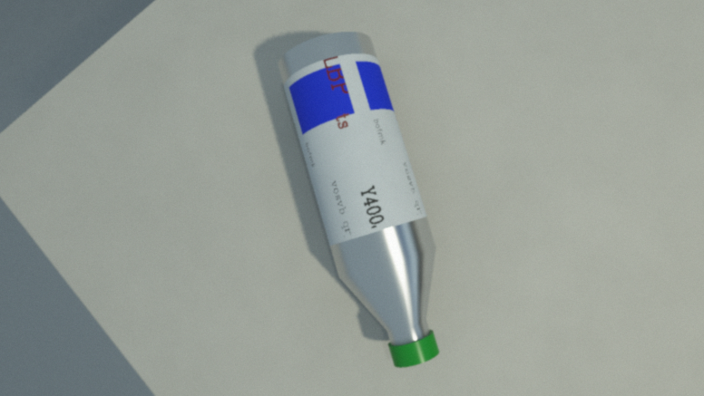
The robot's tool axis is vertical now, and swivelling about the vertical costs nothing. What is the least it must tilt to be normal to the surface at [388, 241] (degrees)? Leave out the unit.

10

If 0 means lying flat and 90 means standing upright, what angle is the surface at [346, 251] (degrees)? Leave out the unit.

40

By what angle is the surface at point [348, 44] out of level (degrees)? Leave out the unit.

32

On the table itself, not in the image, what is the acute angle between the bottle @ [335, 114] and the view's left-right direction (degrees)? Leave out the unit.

73

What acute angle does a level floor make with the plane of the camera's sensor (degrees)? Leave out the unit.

7

